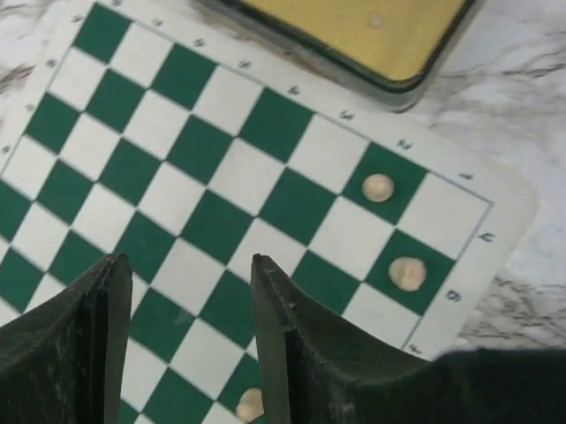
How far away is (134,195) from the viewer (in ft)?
1.077

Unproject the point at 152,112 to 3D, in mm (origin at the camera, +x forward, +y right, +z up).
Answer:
(331, -89, 68)

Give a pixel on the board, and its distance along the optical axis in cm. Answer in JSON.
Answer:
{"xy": [176, 158], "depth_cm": 32.5}

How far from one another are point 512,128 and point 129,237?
239mm

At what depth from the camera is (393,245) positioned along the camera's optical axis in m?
0.302

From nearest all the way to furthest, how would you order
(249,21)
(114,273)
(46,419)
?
(46,419), (114,273), (249,21)

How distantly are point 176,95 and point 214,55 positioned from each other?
36mm

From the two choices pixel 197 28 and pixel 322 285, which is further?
pixel 197 28

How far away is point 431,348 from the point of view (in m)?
0.295

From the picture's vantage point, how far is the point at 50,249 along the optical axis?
0.335m

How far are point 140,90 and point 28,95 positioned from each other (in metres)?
0.092

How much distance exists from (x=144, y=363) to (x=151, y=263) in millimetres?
65

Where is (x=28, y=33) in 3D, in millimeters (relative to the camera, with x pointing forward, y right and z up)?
(353, -194, 136)

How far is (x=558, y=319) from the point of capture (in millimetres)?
288

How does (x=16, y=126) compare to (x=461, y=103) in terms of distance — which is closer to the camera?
(x=461, y=103)

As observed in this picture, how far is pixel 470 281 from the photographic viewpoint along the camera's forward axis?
29.4 centimetres

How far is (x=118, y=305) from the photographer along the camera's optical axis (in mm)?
123

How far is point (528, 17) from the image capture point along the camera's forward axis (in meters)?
0.302
